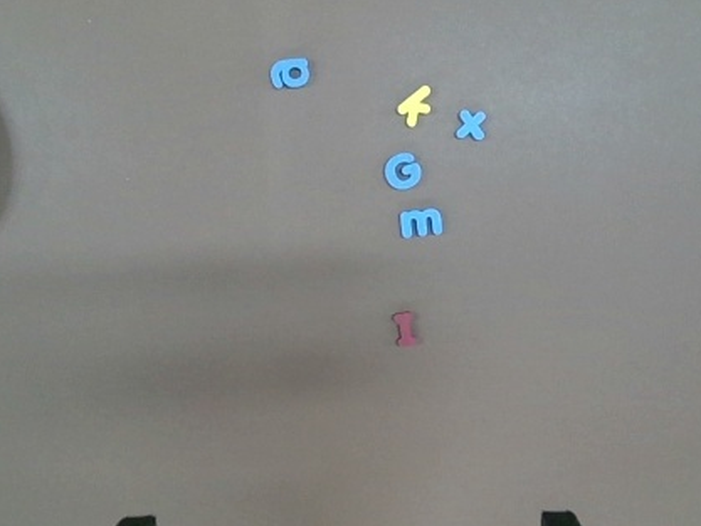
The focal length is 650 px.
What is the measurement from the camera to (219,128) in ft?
1.95

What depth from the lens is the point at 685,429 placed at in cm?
60.0

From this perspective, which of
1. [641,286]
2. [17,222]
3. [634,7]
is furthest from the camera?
[17,222]

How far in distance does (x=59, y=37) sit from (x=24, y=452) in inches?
15.75

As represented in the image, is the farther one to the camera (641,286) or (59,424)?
(59,424)

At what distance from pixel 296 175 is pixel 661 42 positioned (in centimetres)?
33.8

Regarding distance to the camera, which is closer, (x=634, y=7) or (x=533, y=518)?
(x=634, y=7)

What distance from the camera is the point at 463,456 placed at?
0.62m

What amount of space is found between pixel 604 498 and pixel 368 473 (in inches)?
9.22

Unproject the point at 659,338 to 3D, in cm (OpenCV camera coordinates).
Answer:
(29.0, 7.1, 58.9)

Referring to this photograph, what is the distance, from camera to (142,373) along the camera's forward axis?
2.090 ft

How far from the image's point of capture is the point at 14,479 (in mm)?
666

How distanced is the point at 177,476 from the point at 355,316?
9.60 inches

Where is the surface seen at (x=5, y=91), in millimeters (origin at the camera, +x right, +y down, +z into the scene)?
(-308, -153, 605)

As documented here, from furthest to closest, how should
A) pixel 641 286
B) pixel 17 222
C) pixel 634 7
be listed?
pixel 17 222 → pixel 641 286 → pixel 634 7

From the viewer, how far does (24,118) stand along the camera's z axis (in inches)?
23.93

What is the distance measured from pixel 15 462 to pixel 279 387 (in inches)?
11.12

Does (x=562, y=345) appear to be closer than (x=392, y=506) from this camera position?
Yes

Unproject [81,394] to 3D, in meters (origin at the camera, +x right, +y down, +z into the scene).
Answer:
(-0.262, 0.129, 0.646)

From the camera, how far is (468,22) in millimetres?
561

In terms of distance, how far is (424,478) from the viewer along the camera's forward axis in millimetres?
630

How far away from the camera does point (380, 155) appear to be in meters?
0.58

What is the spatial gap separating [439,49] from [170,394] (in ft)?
1.34
